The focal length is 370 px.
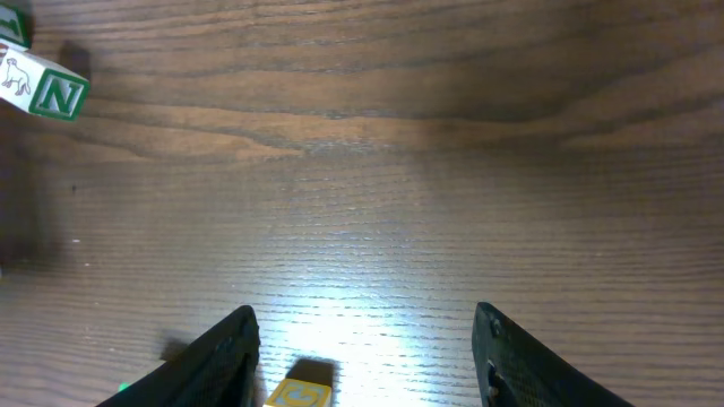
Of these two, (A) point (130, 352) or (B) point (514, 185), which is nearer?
(B) point (514, 185)

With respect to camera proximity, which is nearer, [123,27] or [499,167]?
[499,167]

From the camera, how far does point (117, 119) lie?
237 millimetres

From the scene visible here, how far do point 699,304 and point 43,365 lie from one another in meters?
0.395

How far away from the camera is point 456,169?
198mm

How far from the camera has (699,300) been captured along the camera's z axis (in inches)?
7.00

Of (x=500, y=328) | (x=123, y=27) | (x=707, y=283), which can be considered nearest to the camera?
(x=500, y=328)

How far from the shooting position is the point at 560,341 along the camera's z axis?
19.0cm

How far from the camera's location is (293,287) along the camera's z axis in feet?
0.709

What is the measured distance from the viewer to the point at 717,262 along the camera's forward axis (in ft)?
0.578

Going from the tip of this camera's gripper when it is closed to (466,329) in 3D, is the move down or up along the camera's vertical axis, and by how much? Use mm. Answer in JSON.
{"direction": "down", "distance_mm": 34}

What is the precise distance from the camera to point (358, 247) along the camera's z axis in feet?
0.684

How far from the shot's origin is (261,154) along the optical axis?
0.717 feet

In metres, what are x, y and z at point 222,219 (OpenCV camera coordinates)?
(-0.083, 0.011, 0.224)

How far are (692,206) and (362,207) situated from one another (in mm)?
164

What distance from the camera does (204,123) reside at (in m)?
0.225

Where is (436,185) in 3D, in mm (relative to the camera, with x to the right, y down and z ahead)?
(42, -9, 200)

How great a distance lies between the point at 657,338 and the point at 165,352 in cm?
27.8

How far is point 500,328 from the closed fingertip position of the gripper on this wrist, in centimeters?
3.6

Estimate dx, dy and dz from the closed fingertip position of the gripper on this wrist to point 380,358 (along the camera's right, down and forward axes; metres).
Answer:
(0.013, 0.054, 0.112)

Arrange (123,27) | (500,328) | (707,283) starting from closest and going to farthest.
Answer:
(500,328) → (707,283) → (123,27)

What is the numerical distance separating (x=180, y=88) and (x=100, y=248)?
11.8 centimetres

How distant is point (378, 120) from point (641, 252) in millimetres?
151

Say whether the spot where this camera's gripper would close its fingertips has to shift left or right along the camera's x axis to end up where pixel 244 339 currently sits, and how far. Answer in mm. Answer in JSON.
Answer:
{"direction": "left", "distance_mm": 26}

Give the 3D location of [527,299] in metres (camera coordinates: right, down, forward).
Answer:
(0.089, 0.051, 0.192)

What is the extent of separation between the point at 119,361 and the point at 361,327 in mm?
165

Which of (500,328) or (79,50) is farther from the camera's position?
(79,50)
